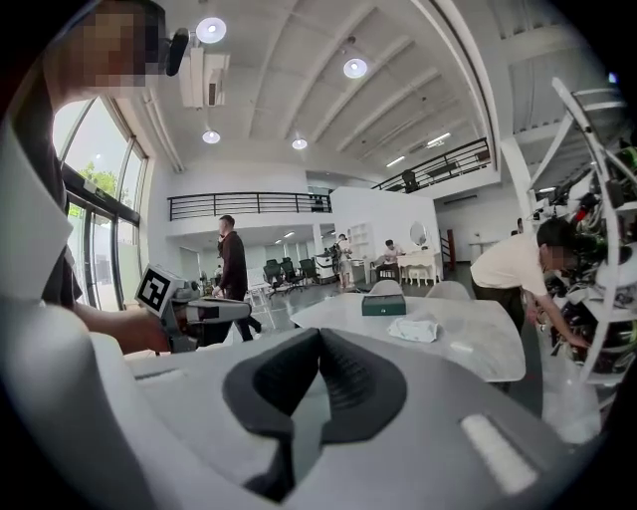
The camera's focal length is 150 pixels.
- Can you tell if the point at (225, 211) is more than 200 cm away from the camera?
- Yes
- What is the true 3D distance from the point at (361, 203) to the point at (260, 283), in centimetres?
- It's about 445 cm.
- How far is the point at (216, 332) from the point at (409, 330), in centimetres?
- Roughly 70 cm in a straight line.
- Which object, the point at (279, 323) or the point at (216, 332), has more distance to the camera?
- The point at (279, 323).
